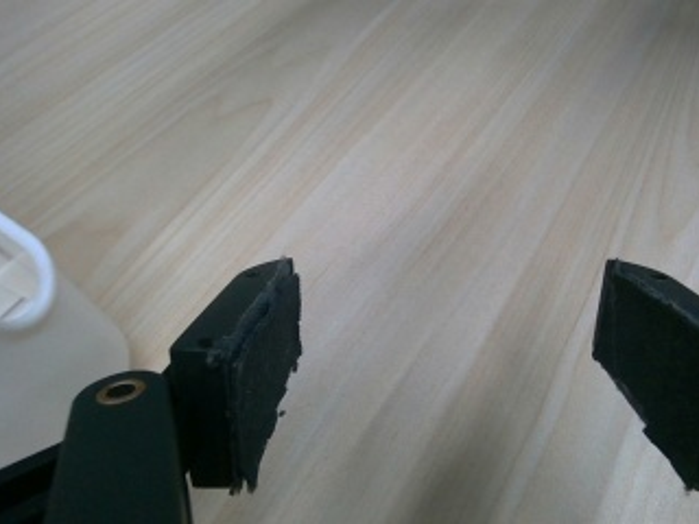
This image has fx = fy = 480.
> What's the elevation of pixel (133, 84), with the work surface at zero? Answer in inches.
About 0.0 inches
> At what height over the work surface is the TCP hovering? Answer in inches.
About 1.5 inches
